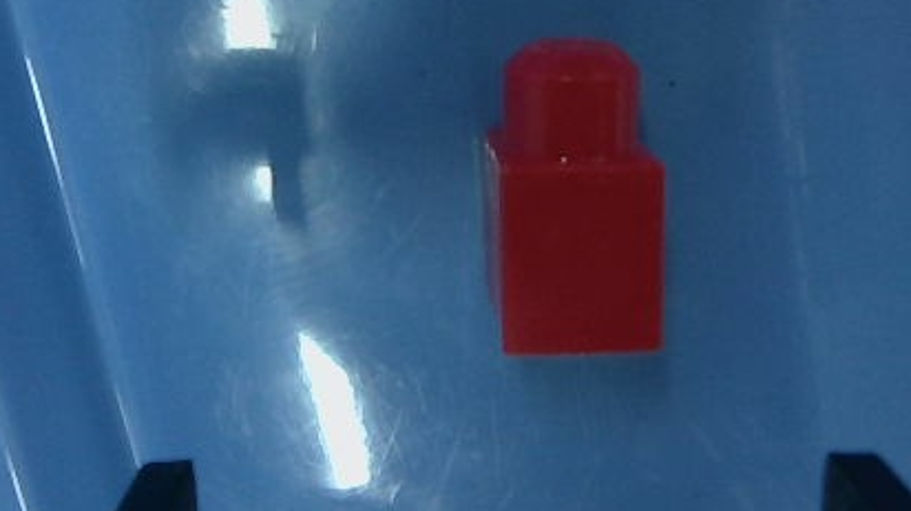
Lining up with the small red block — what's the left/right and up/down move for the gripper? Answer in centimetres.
right: 1.6 cm, up: 3.5 cm
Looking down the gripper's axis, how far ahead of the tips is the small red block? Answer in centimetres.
3.7 cm
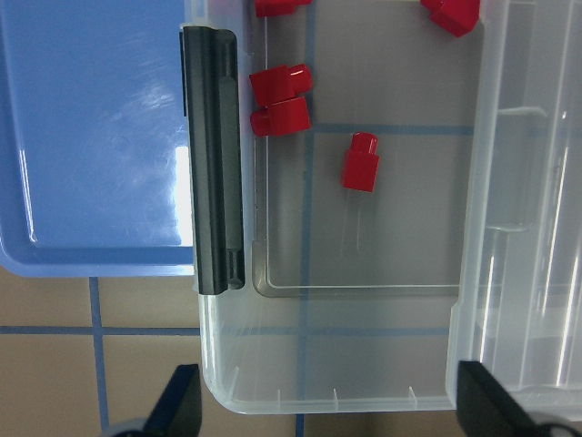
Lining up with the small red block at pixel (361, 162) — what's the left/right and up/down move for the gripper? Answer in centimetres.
right: 5.3 cm, up: 8.5 cm
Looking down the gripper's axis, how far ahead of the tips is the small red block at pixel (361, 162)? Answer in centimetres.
27.1 cm
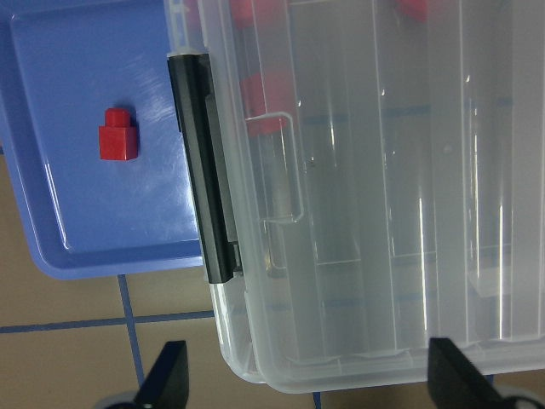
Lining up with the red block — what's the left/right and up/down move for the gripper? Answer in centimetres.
left: 19.1 cm, up: 10.0 cm
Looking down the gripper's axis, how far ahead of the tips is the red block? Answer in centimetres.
29.3 cm
